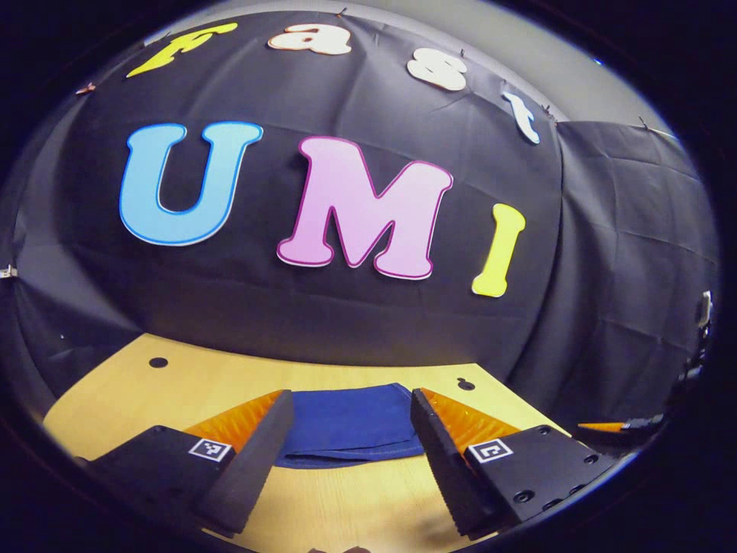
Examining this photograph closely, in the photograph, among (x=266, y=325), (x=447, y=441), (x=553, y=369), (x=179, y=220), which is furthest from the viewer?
(x=553, y=369)

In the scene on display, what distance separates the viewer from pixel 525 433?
0.064 m

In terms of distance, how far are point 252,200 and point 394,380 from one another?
60.8cm

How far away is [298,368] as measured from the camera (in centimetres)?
59.2

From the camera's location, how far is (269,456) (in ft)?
0.259

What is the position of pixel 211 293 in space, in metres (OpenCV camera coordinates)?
(-0.346, 0.040, 0.462)

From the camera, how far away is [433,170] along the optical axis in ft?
1.712

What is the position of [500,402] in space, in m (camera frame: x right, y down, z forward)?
(0.375, 0.392, 0.525)

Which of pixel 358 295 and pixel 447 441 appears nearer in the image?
pixel 447 441

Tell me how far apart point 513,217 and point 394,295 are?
461mm

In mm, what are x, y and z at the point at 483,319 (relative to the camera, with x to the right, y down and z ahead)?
(358, 150, 694)

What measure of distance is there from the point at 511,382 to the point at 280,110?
1290mm

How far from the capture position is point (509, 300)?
0.714 metres

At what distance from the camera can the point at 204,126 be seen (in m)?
0.341

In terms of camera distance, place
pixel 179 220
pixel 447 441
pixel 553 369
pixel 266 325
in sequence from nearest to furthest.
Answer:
pixel 447 441
pixel 179 220
pixel 266 325
pixel 553 369

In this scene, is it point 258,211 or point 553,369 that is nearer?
point 258,211

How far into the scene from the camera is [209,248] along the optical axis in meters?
0.423

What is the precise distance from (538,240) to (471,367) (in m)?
0.550

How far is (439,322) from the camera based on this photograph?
25.30 inches

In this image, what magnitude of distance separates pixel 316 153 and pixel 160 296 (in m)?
0.522

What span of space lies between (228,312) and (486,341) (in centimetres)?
77.4

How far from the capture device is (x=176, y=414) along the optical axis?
288 millimetres
